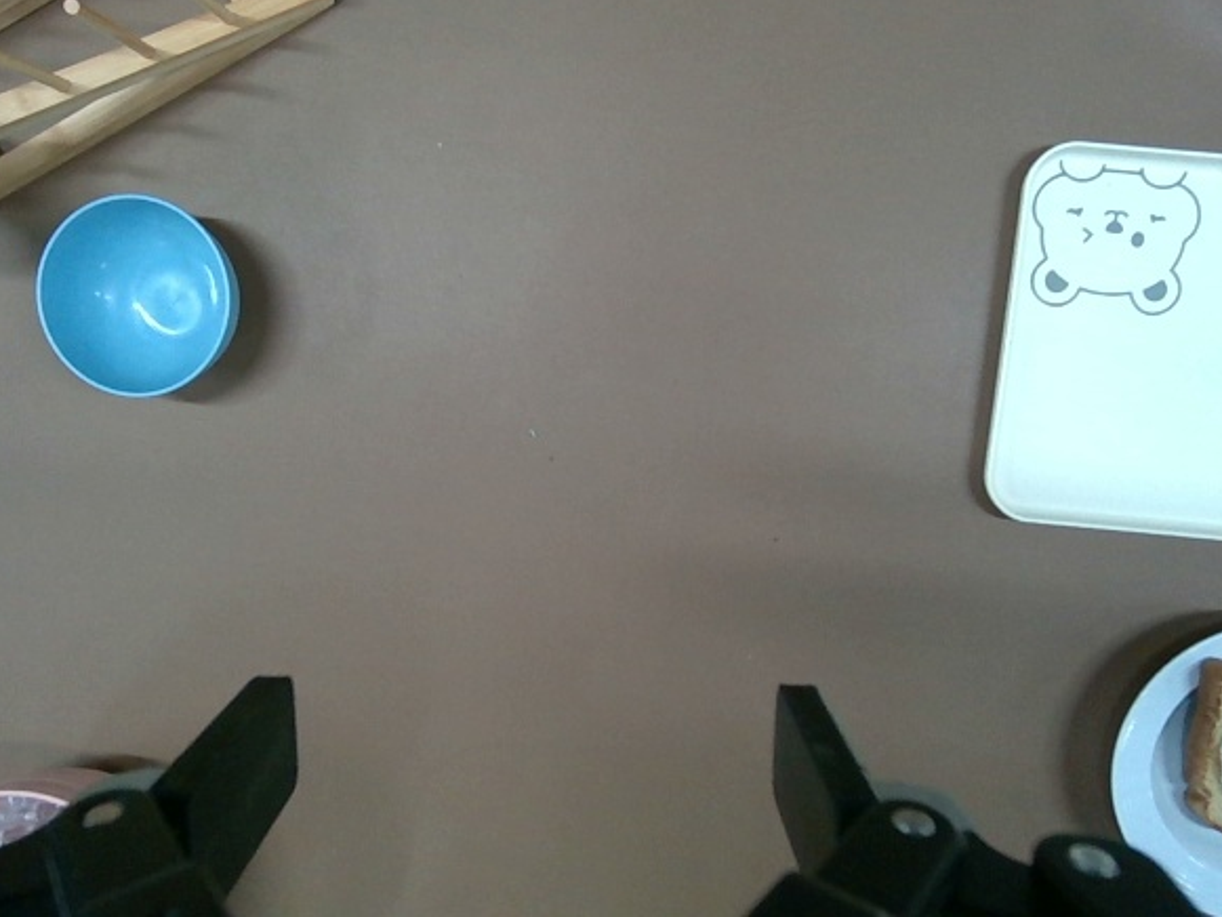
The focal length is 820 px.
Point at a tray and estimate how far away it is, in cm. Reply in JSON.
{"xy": [1122, 428], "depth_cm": 57.8}
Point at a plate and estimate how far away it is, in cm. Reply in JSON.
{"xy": [1210, 863], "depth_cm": 58.1}
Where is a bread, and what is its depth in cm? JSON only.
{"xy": [1220, 743], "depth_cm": 54.7}
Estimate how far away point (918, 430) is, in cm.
58.6
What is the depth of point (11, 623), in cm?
61.9
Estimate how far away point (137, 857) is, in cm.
9.5
